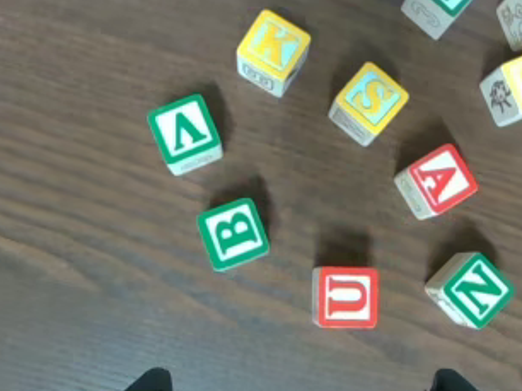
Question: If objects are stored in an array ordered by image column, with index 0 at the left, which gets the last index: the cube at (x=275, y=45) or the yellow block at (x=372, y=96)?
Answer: The yellow block.

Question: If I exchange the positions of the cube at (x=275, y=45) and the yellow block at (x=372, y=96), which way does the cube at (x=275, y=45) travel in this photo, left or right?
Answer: Right.

